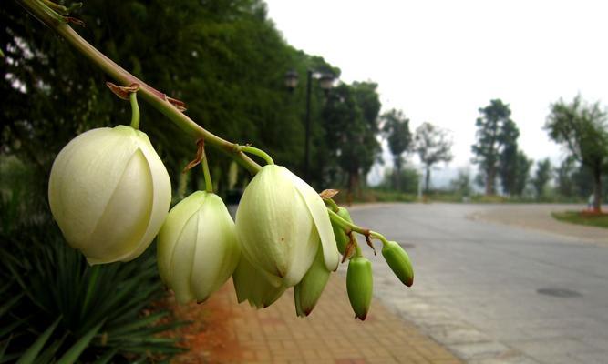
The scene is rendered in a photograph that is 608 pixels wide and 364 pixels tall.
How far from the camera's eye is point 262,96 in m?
10.9

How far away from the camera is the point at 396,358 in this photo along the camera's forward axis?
4.38 metres

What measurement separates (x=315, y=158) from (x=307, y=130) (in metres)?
15.2

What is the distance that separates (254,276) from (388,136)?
49.1m

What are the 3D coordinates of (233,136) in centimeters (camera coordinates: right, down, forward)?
(-87, -56, 611)

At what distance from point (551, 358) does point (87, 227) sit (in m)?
5.03

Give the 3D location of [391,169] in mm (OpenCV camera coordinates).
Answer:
(11633, -1636, 65625)

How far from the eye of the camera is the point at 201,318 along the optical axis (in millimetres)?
5164

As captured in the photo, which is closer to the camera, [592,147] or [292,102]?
[292,102]

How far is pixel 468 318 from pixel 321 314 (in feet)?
5.65

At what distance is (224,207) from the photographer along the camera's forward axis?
20.0 inches

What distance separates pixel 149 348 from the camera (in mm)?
3168

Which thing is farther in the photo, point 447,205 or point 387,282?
point 447,205

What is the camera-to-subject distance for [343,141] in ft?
101

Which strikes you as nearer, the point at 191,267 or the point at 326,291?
the point at 191,267

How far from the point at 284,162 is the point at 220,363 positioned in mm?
15497

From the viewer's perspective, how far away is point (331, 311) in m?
5.81

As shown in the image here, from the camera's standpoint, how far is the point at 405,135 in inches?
1893

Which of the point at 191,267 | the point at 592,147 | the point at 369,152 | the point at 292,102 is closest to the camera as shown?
the point at 191,267

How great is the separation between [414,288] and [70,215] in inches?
288

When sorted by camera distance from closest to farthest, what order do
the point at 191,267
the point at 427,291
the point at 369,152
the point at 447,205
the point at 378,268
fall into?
the point at 191,267
the point at 427,291
the point at 378,268
the point at 369,152
the point at 447,205

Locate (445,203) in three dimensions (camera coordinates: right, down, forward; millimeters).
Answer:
(12736, 1931, 44500)

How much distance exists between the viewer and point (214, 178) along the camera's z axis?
7.05 meters
